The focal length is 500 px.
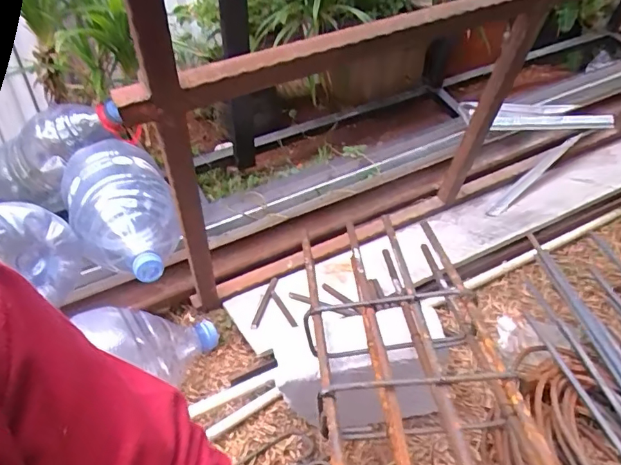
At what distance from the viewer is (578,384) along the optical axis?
795 mm

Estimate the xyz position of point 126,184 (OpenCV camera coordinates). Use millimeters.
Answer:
(-412, -109, 1111)

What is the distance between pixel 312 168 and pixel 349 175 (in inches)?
5.54

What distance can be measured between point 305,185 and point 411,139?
0.474 metres

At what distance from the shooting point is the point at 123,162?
117.6 cm

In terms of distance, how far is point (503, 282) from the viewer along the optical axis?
1.135m

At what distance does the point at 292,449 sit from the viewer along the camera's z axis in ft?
2.852

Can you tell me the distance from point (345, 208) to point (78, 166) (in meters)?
0.696

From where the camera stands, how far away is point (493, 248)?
3.867 ft

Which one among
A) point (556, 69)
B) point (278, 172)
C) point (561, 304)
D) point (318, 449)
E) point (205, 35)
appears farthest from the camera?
point (556, 69)

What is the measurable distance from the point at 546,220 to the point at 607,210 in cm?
16.9

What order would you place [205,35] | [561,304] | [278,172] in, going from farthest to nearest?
1. [205,35]
2. [278,172]
3. [561,304]

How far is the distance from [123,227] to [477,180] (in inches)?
37.85

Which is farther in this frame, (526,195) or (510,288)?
(526,195)

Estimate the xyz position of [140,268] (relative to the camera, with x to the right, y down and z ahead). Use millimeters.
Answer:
(-343, 73, 1000)

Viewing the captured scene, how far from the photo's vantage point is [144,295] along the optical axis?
3.879 ft

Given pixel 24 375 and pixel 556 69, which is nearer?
pixel 24 375

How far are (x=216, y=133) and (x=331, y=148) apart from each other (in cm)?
45.1

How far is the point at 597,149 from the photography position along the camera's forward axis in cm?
151.6

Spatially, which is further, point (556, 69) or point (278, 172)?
point (556, 69)

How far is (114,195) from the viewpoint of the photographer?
3.659 feet

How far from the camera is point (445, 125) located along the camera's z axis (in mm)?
1735

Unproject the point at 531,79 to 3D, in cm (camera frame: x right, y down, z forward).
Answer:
(95.6, -66.2, 214.2)
